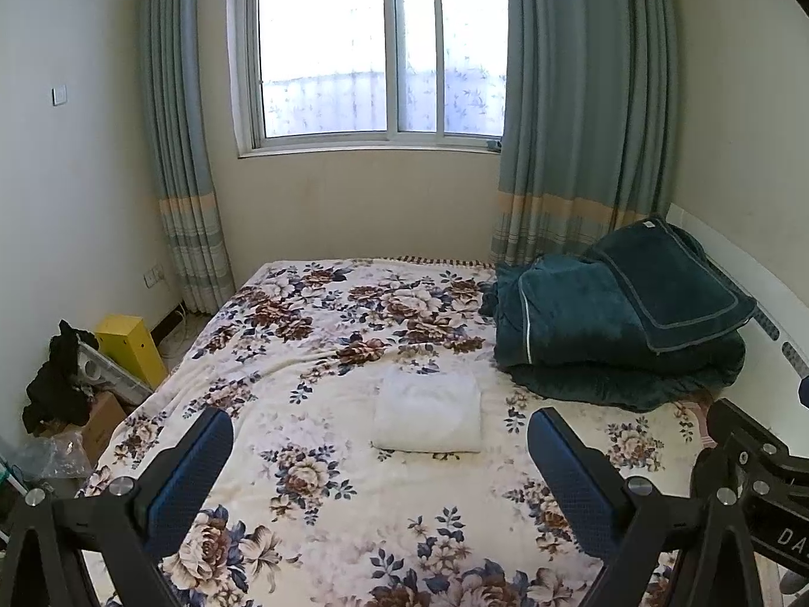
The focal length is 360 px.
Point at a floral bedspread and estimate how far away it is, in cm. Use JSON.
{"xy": [318, 503], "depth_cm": 65.8}
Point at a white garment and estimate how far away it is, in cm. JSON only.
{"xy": [429, 411], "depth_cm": 87.3}
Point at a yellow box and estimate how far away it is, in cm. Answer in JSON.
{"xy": [134, 346], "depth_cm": 139.7}
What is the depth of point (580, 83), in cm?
111.4
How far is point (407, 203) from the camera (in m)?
1.639
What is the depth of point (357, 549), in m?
0.571
